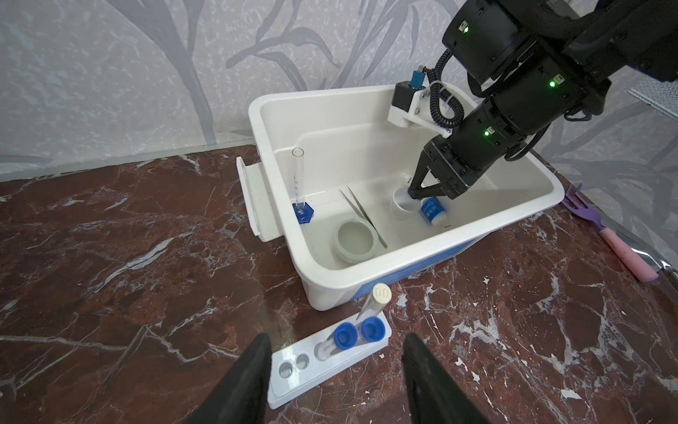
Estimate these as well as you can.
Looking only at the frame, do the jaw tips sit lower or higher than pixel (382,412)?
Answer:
Higher.
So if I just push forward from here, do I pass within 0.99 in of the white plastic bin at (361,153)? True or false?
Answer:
False.
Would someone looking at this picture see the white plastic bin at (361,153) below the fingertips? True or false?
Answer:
False.
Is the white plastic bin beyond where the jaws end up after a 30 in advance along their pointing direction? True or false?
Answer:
False.
